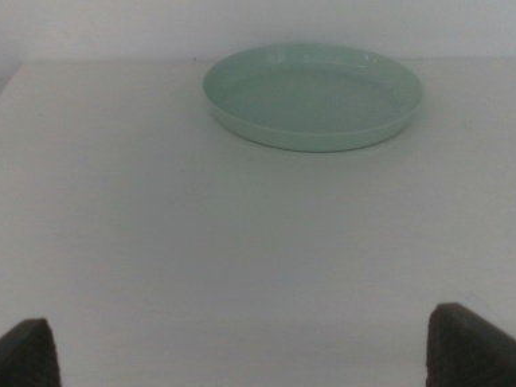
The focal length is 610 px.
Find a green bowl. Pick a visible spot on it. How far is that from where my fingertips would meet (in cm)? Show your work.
Where the fingertips would meet: at (254, 348), depth ≈ 11.9 cm
Green bowl: at (304, 97), depth ≈ 54.6 cm
Forward = object depth - fingertip depth = 54.6 - 11.9 = 42.7 cm
Right of the fingertips ≈ 5.9 cm
Down from the fingertips ≈ -12.2 cm
Straight-line distance = √(forward² + right² + down²) = √(42.7² + 5.9² + (-12.2)²) = 44.8 cm
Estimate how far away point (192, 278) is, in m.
0.347
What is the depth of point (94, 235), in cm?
38.3
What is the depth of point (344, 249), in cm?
36.8
